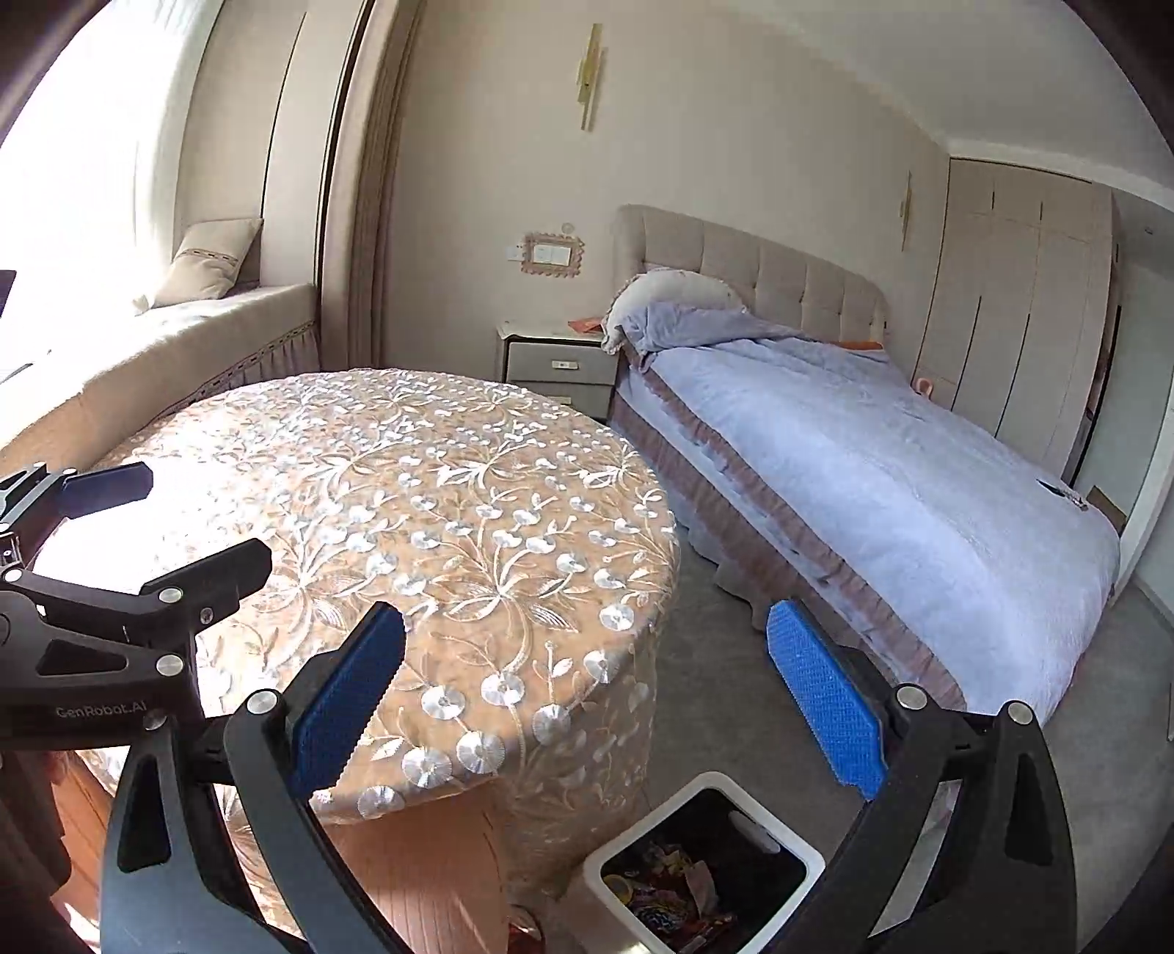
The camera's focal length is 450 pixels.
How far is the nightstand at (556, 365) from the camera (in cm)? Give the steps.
Physical size ~ 48.3 cm
Opposite edges: (497, 350), (615, 380)
Size in pixels = sqrt((615 - 497)**2 + (380 - 350)**2) = 122 px
Depth = focal length * physical size / size in pixels = 450 * 48.3 / 122 = 178.2 cm
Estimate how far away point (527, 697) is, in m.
0.235
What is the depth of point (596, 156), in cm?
166.8
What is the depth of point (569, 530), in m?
0.399
